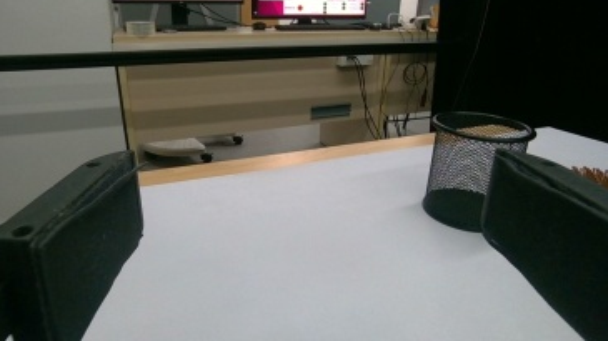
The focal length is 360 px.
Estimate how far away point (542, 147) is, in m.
0.567
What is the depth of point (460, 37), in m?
1.412
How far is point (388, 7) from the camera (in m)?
3.160
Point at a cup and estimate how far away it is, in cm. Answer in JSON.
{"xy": [475, 167], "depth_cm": 33.1}
